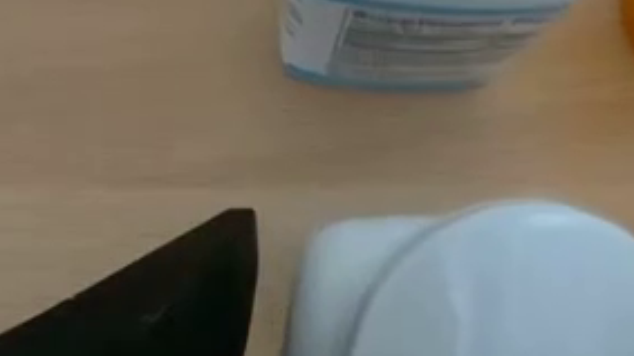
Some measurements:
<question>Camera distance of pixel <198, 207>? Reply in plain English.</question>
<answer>In this image, the depth of pixel <198, 207> is roughly 0.152 metres.</answer>
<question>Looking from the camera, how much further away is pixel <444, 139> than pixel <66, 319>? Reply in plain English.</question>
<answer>The depth gap between pixel <66, 319> and the farther pixel <444, 139> is 0.083 metres.</answer>
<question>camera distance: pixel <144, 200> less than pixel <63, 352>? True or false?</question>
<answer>False.</answer>
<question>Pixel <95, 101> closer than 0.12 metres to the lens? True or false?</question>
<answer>False.</answer>
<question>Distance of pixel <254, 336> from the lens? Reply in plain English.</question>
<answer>The camera sees pixel <254, 336> at a depth of 0.150 metres.</answer>
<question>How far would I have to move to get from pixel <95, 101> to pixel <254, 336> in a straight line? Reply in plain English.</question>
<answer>The segment joining pixel <95, 101> and pixel <254, 336> has a length of 0.058 metres.</answer>
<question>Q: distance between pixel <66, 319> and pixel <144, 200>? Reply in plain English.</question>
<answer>The straight-line distance between pixel <66, 319> and pixel <144, 200> is 0.079 metres.</answer>
